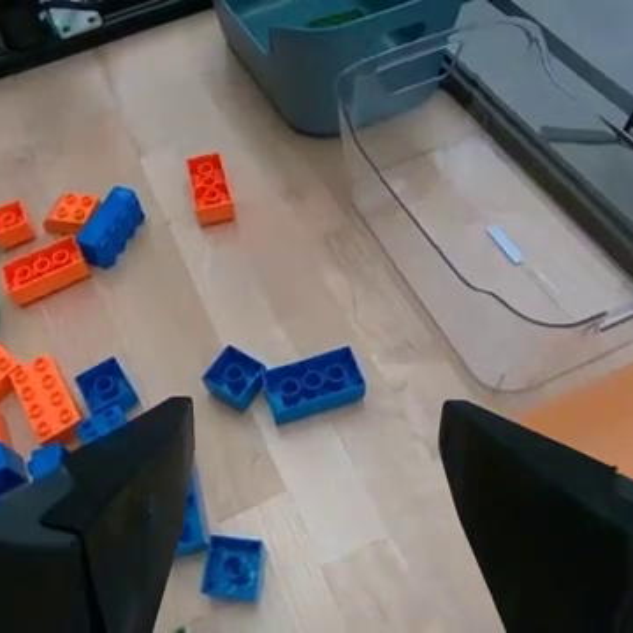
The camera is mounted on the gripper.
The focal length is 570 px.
Q1. If tape were laid horizontally from the left edge of the picture, which would it reach only using more tape, the orange block at (50,269) or the blue block at (312,385)?
A1. the blue block

Q2. The arm nudges the orange block at (50,269) directly toward the blue block at (312,385). In which image direction does the orange block at (50,269) move, right or left?
A2. right

